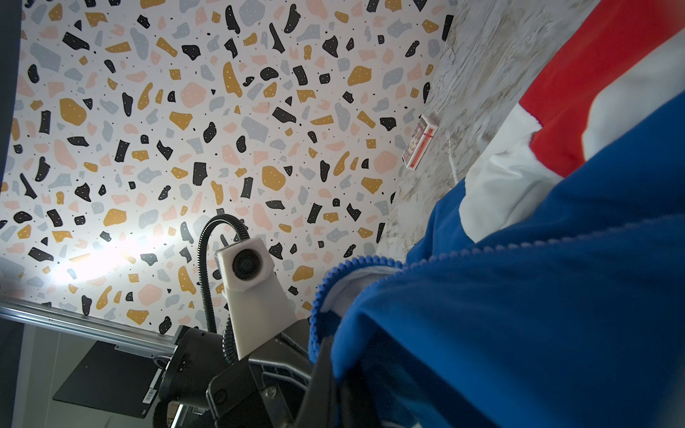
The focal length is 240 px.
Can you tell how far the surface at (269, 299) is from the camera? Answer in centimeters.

19.0 cm

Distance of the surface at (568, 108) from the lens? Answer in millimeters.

138 mm

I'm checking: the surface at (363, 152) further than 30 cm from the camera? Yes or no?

Yes

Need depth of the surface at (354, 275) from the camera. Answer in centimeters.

11.6 cm

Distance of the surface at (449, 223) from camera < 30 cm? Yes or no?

Yes

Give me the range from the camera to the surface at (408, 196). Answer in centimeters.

48.2 cm

